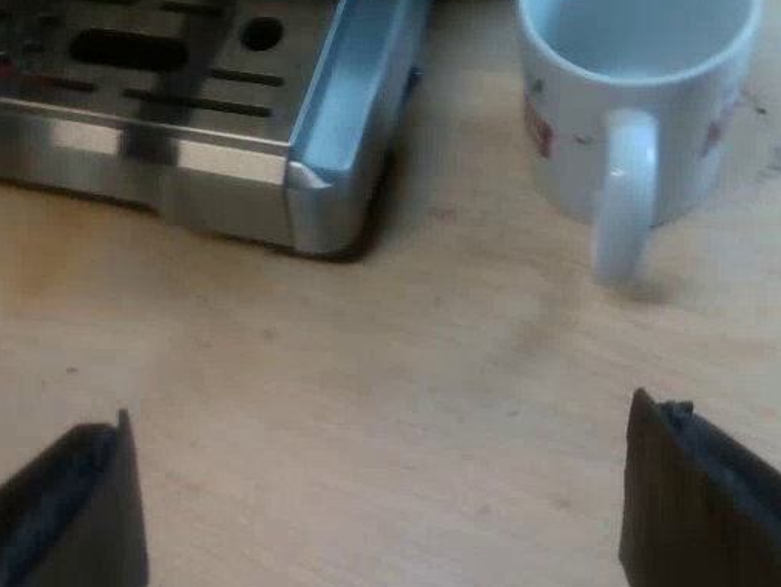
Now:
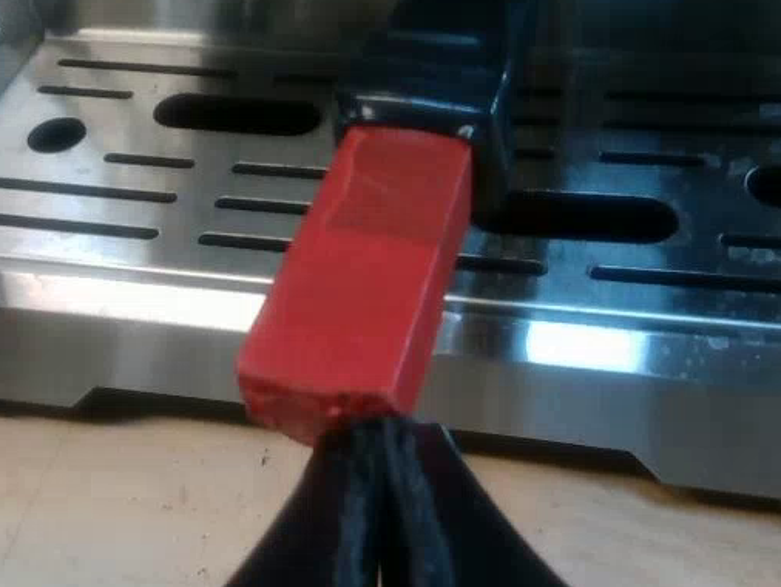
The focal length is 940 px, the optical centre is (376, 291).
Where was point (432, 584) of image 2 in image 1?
on the gripper
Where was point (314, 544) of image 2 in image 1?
on the gripper
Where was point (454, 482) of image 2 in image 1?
on the gripper
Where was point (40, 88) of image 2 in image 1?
out of view
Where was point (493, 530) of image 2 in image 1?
on the gripper
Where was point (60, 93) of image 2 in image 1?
out of view
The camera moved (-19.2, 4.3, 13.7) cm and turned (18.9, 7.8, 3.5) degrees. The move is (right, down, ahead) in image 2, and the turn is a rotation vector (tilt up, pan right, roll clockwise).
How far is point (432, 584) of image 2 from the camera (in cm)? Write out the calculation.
In image 1: it moves with the camera, so can't triangulate
Depth by eye ≈ 7.6 cm
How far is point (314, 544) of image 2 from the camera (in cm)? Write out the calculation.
In image 1: it moves with the camera, so can't triangulate
Depth by eye ≈ 8.2 cm
